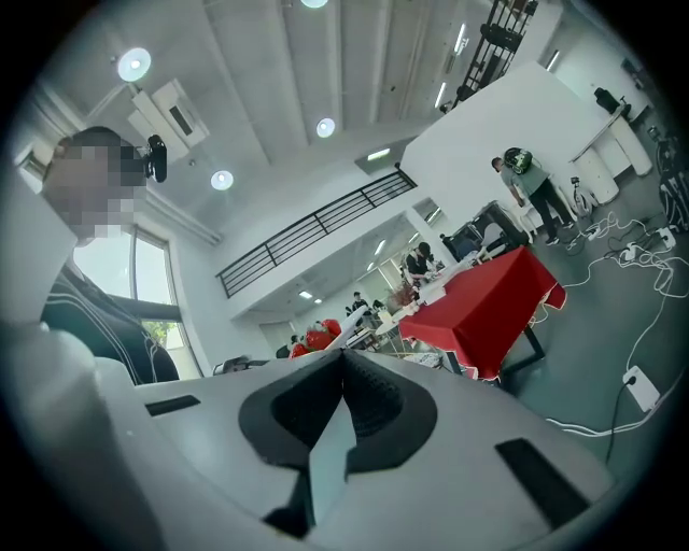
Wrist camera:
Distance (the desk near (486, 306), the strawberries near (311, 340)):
0.71m
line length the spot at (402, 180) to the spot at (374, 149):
1.55m
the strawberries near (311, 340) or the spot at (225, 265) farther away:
the spot at (225, 265)
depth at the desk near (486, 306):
0.54m
